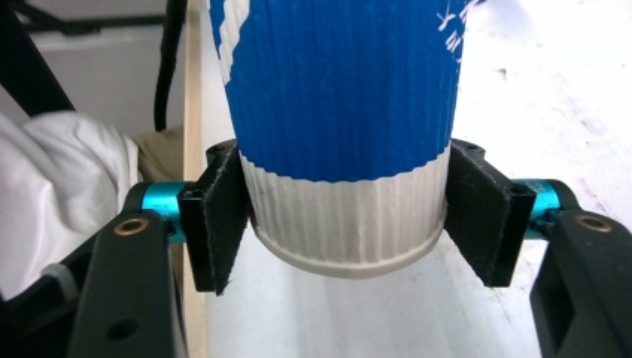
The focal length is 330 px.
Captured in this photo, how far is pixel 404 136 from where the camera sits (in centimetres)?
7.1

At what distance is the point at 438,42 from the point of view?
6.5 cm

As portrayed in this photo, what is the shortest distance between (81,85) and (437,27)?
145.2 cm

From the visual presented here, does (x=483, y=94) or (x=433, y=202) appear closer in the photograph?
(x=433, y=202)

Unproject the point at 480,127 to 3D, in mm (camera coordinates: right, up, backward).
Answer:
(128, 40, -251)

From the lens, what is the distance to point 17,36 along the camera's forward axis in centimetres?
32.6

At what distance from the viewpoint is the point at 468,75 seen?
28.1 centimetres

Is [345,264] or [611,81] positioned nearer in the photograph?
[345,264]

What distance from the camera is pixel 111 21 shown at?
4.449 ft

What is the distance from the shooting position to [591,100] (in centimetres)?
26.7

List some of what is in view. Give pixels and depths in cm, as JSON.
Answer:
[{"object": "blue-banded paper cup", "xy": [343, 112], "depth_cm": 6.7}]

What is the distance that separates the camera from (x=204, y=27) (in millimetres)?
313

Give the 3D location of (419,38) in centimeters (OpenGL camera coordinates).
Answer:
(2.0, 2.7, -6.2)

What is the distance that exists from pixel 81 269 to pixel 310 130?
58 mm

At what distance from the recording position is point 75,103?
3.697 ft

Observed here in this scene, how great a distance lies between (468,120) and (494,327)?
15.1cm

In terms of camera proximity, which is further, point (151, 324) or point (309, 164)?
point (309, 164)

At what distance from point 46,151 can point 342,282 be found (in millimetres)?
284
